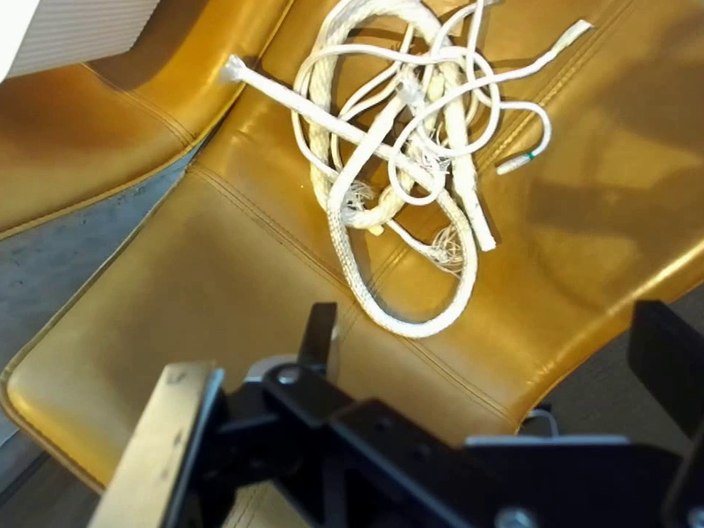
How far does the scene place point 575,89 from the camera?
0.442 metres

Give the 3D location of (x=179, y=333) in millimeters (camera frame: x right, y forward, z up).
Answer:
(-129, 414, -52)

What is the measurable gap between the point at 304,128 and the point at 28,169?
0.713 feet

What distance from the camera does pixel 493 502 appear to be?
73 millimetres

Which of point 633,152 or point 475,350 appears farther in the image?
point 475,350

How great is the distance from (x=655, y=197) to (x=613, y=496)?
0.449m

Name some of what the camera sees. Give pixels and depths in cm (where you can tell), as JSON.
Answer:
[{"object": "white bin", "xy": [86, 37], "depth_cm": 42.1}, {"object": "rope", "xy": [460, 149]}, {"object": "tan chair", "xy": [581, 221], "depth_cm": 48.2}]

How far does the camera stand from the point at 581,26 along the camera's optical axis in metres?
0.422

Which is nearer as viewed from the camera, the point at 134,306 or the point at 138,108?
the point at 134,306

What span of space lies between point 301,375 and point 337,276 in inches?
16.57

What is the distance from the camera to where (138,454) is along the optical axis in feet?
0.308

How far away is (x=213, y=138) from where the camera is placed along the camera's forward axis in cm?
51.1

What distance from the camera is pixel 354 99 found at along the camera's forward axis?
0.478 metres

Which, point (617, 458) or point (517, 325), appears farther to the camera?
point (517, 325)

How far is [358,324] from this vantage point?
0.532m

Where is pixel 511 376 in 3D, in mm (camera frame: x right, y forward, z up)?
(165, 546, -117)

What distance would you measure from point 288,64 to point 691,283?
41.5 centimetres

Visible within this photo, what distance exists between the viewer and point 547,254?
50.1 cm
